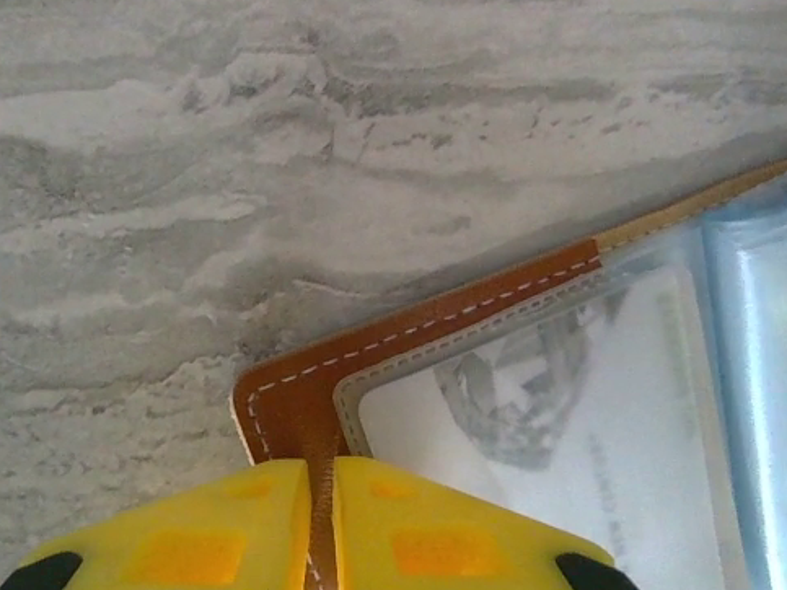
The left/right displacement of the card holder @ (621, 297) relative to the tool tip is 47 millimetres to the right.
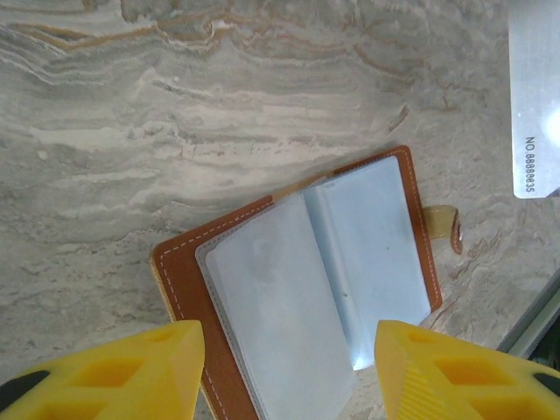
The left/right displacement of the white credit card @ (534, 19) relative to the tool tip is 78 millimetres to the right.
